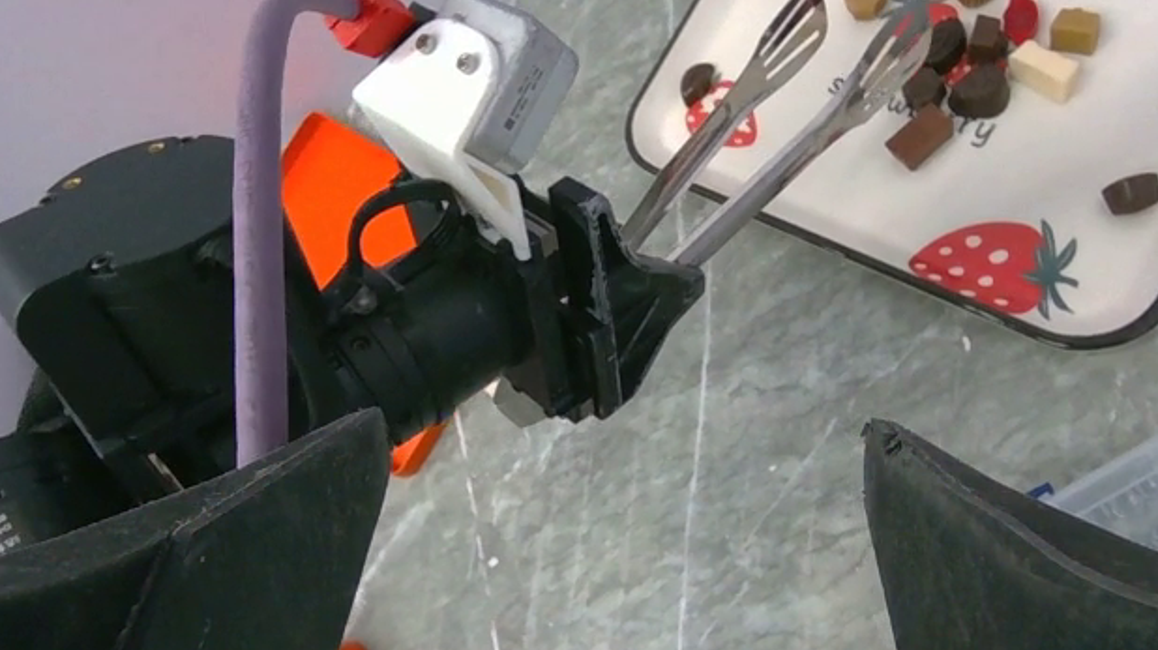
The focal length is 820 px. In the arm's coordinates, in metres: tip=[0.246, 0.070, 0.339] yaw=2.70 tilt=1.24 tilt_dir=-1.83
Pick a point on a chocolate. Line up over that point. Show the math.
Chocolate: at (1132, 195)
Where the gripper would land: (929, 545)
Error right in the image ~ 0.121 m
Error up in the image ~ 0.169 m
Image right, in the arm's axes = (cos(yaw), sin(yaw)) = (cos(2.70), sin(2.70)) = (-0.904, 0.427)
Image up, in the arm's axes = (-sin(yaw), cos(yaw)) = (-0.427, -0.904)
Move = error right * image right + error up * image up = 0.121 * (-0.904, 0.427) + 0.169 * (-0.427, -0.904) = (-0.182, -0.101) m
Target = tip + move = (0.246, 0.070) + (-0.182, -0.101) = (0.064, -0.031) m
Length of the move = sqrt((-0.182)**2 + (-0.101)**2) = 0.208 m
Lined up before the move (within 0.02 m)? 0.208 >= 0.02, so no
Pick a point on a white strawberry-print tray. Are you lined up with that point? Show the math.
White strawberry-print tray: at (988, 229)
Where the gripper would land: (929, 545)
Error right in the image ~ 0.051 m
Error up in the image ~ 0.171 m
Image right, in the arm's axes = (cos(yaw), sin(yaw)) = (cos(2.70), sin(2.70)) = (-0.904, 0.427)
Image up, in the arm's axes = (-sin(yaw), cos(yaw)) = (-0.427, -0.904)
Move = error right * image right + error up * image up = 0.051 * (-0.904, 0.427) + 0.171 * (-0.427, -0.904) = (-0.119, -0.133) m
Target = tip + move = (0.246, 0.070) + (-0.119, -0.133) = (0.127, -0.063) m
Length of the move = sqrt((-0.119)**2 + (-0.133)**2) = 0.178 m
Lined up (within 0.02 m)? 0.178 >= 0.02, so no
